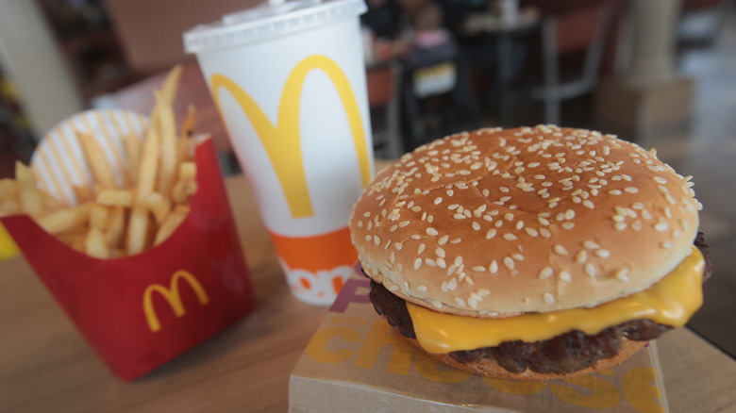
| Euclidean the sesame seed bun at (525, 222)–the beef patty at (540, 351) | 3.8 centimetres. |
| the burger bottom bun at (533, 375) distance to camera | 15.8 centimetres. |
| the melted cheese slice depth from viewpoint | 14.5 centimetres. |
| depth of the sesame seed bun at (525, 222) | 14.9 centimetres. |
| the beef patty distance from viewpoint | 14.7 centimetres. |
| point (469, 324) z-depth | 15.2 centimetres. |
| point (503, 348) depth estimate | 15.0 centimetres. |
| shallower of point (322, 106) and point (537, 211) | Point (537, 211). |
